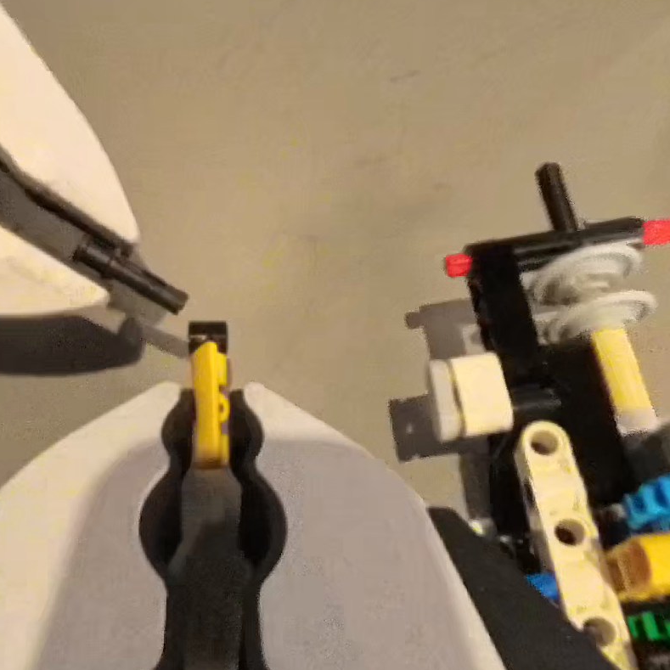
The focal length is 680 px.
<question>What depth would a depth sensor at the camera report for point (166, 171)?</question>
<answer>20.9 centimeters</answer>
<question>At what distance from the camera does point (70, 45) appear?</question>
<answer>23.7 centimeters</answer>
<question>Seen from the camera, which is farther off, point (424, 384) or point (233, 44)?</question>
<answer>Point (233, 44)</answer>
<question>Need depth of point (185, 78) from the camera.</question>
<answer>22.7 centimeters</answer>
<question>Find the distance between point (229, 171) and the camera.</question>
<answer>20.8 centimeters</answer>
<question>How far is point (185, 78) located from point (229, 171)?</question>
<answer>4.2 centimeters</answer>
